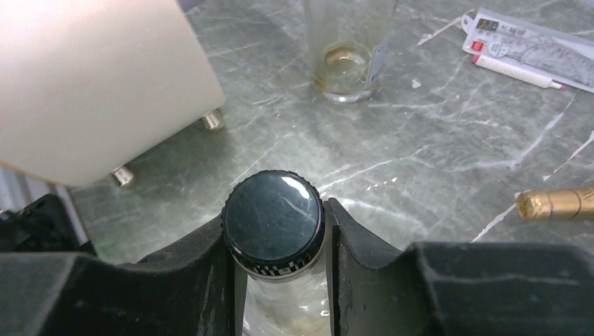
I'm curious how wide the black cap is. Answer in centimeters. Number only.
3.2

Which one is more distant from the lens: the black cap or the plastic packet?
plastic packet

